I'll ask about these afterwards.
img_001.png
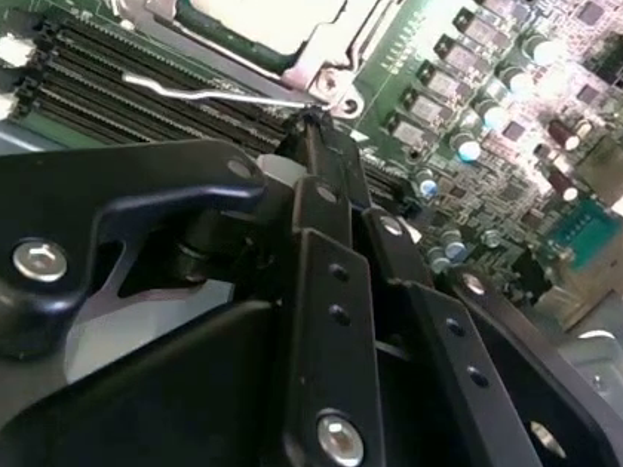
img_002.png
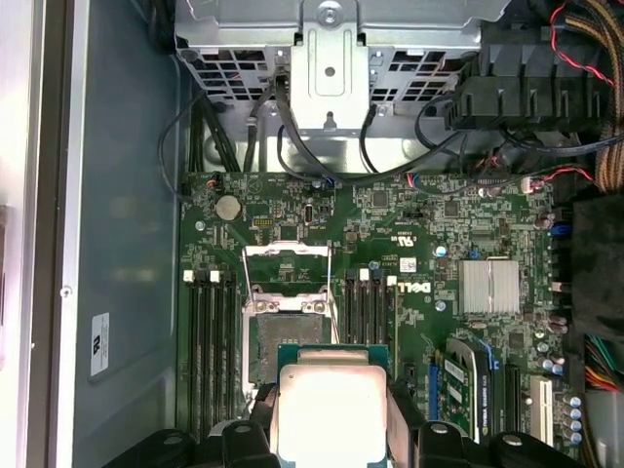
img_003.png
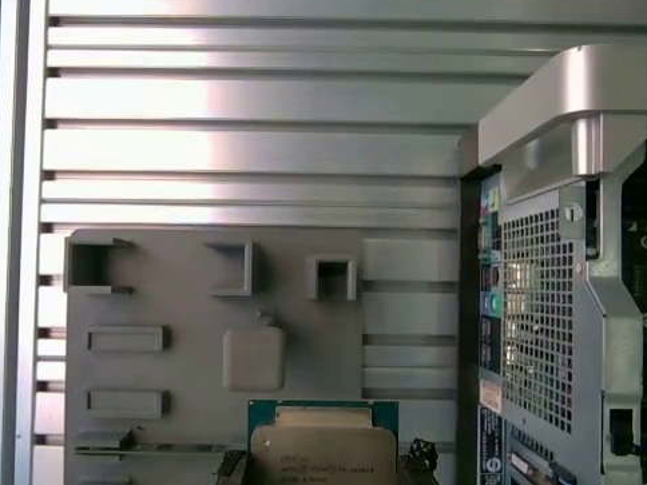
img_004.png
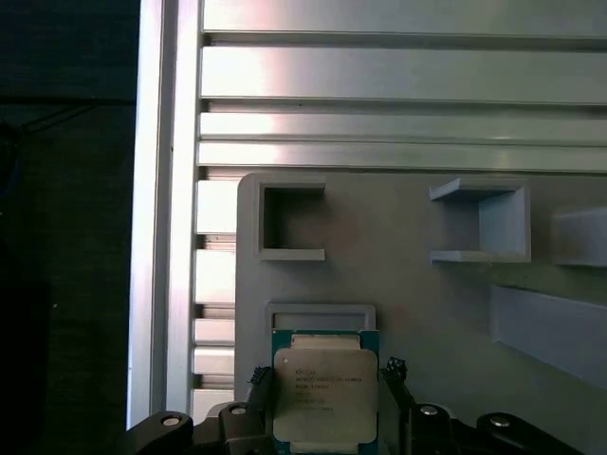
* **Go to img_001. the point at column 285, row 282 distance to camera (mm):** 95
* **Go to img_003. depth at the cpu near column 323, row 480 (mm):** 151
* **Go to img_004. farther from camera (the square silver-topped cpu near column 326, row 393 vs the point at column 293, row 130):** point at column 293, row 130
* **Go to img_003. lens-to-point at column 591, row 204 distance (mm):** 252
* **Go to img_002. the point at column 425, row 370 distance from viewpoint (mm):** 309
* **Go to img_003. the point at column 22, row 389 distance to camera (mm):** 378
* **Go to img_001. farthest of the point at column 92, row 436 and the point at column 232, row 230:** point at column 232, row 230
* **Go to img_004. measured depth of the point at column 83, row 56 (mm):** 1086
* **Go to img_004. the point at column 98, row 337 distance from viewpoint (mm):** 1041
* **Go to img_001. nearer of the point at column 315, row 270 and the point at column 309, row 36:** point at column 315, row 270
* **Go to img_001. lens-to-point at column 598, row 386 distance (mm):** 196
